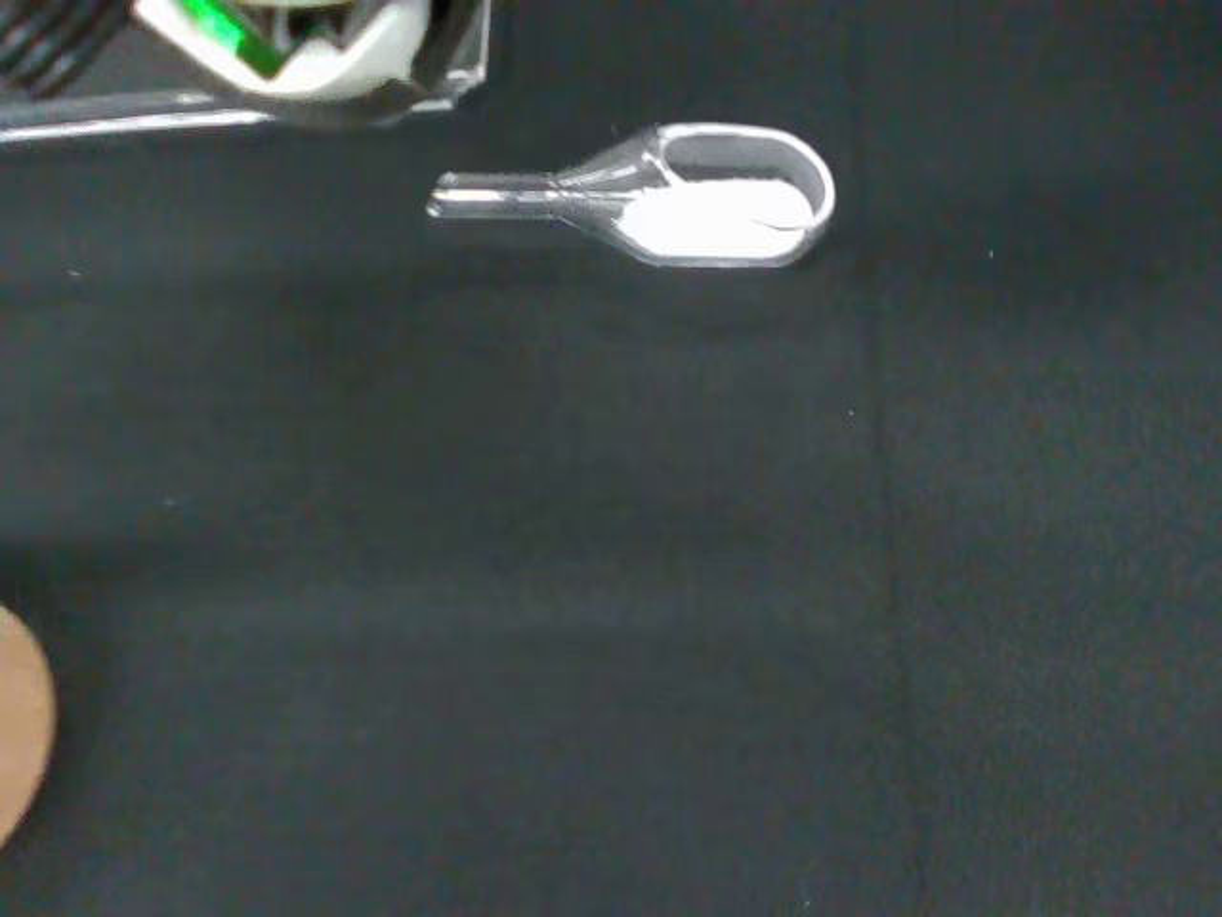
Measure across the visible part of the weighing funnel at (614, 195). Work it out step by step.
Physical size ≈ 11.3 cm
Opposite edges: (430, 195), (835, 195)
Size in the image = 835 − 430 = 405 px
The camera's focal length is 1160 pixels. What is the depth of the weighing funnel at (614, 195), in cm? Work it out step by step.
Distance = focal length × physical size ÷ size in the image = 1160 × 11.3 ÷ 405 = 32.4 cm
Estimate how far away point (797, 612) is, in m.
0.260
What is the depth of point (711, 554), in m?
0.268
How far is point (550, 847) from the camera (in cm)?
24.3
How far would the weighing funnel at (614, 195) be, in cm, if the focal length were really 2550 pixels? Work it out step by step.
Distance = focal length × physical size ÷ size in the image = 2550 × 11.3 ÷ 405 = 71.1 cm
